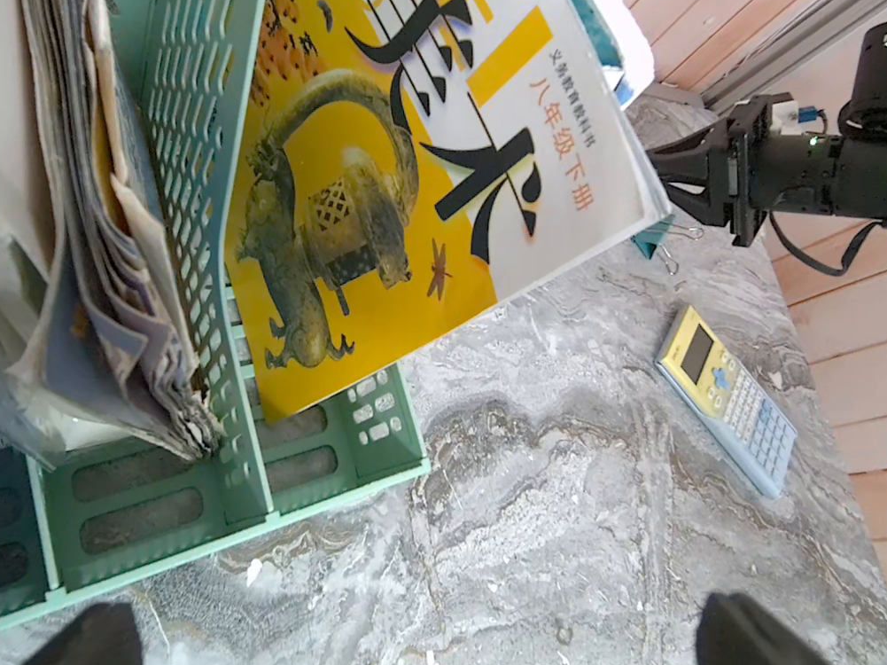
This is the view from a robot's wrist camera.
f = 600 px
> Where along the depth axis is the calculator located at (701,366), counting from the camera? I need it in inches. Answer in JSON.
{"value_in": 21.1}
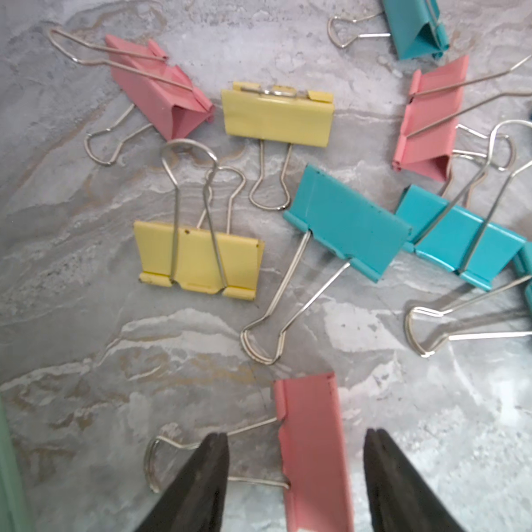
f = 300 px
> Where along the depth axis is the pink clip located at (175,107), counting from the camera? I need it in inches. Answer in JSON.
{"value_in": 5.3}
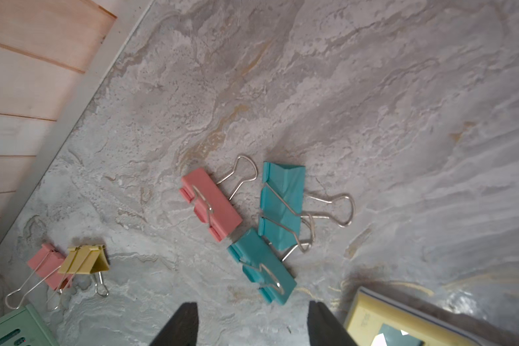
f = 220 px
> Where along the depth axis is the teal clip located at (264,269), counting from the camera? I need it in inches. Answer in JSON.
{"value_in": 6.2}
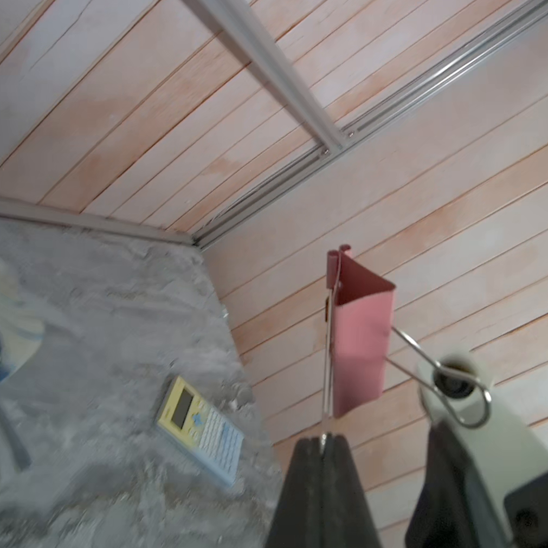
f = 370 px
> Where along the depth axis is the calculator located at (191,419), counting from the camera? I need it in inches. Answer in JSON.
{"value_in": 21.4}
